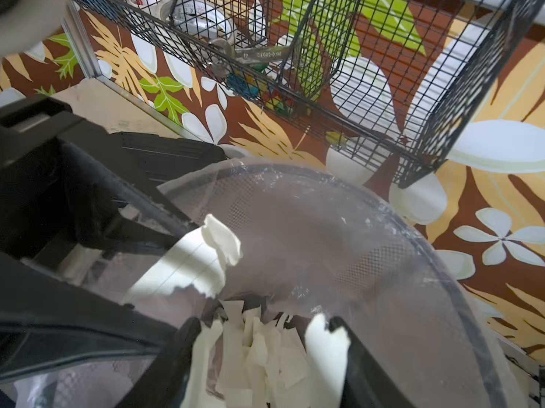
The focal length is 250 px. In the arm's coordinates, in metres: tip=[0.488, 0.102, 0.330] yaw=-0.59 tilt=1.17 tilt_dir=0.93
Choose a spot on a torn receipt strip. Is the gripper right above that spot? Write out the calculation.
Torn receipt strip: at (194, 265)
Going straight down, the gripper lands at: (239, 389)
Error right in the picture ≈ -0.033 m
Error up in the picture ≈ 0.029 m
Picture right, in the arm's axes = (cos(yaw), sin(yaw)) = (cos(-0.59), sin(-0.59)) = (0.831, -0.556)
Picture up, in the arm's axes = (-sin(yaw), cos(yaw)) = (0.556, 0.831)
Move = error right × picture right + error up × picture up = -0.033 × (0.831, -0.556) + 0.029 × (0.556, 0.831) = (-0.011, 0.042) m
New position = tip + move = (0.488, 0.102) + (-0.011, 0.042) = (0.477, 0.144) m
Distance to move = √((-0.011)² + 0.042²) = 0.043 m
Lined up (within 0.02 m)? 0.043 ≥ 0.02, so no
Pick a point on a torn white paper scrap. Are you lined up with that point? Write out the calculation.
Torn white paper scrap: at (327, 346)
Going straight down, the gripper lands at: (239, 389)
Error right in the picture ≈ 0.019 m
Error up in the picture ≈ -0.007 m, after correcting for the viewing angle (in raw pixels, the point is above the landing spot)
Picture right, in the arm's axes = (cos(yaw), sin(yaw)) = (cos(-0.59), sin(-0.59)) = (0.831, -0.556)
Picture up, in the arm's axes = (-sin(yaw), cos(yaw)) = (0.556, 0.831)
Move = error right × picture right + error up × picture up = 0.019 × (0.831, -0.556) + (-0.007) × (0.556, 0.831) = (0.012, -0.016) m
New position = tip + move = (0.488, 0.102) + (0.012, -0.016) = (0.500, 0.086) m
Distance to move = √(0.012² + (-0.016)²) = 0.02000 m
Lined up (within 0.02 m)? 0.02000 ≥ 0.02, so no
